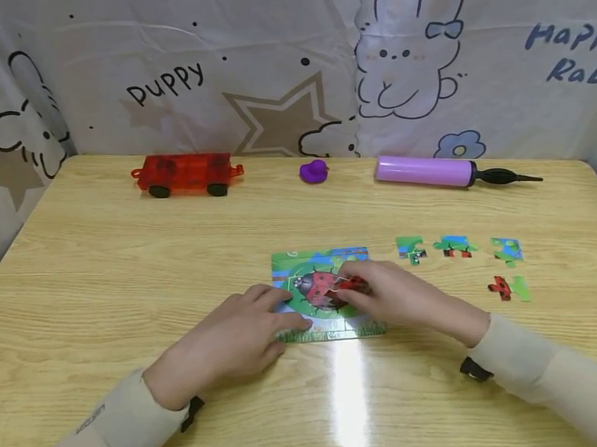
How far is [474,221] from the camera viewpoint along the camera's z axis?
61.4 centimetres

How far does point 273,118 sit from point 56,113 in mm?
408

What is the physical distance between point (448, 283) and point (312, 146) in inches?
13.79

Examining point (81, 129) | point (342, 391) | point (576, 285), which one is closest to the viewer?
point (342, 391)

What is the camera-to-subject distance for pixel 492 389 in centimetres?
46.9

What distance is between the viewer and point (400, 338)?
19.88 inches

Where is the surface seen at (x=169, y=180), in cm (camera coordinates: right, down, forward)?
(-22.7, -8.4, 66.5)

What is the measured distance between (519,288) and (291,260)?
334 millimetres

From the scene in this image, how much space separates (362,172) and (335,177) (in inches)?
1.96

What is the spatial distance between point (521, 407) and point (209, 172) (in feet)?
1.894

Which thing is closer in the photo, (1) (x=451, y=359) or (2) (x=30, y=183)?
(1) (x=451, y=359)

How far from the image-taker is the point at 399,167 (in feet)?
2.111

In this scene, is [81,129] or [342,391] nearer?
[342,391]

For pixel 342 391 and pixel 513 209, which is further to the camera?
pixel 513 209

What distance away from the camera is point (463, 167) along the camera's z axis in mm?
625

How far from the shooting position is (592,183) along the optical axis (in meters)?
0.644

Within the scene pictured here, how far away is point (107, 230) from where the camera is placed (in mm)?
632

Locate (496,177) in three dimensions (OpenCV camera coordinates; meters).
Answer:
(0.343, -0.089, 0.640)

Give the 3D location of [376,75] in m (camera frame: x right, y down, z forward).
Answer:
(0.120, -0.255, 0.564)

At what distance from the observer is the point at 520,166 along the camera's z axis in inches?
26.20

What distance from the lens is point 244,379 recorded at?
48.6 cm

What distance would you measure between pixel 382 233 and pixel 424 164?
0.510 feet

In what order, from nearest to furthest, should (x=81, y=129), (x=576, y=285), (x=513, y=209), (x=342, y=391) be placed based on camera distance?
1. (x=342, y=391)
2. (x=576, y=285)
3. (x=513, y=209)
4. (x=81, y=129)
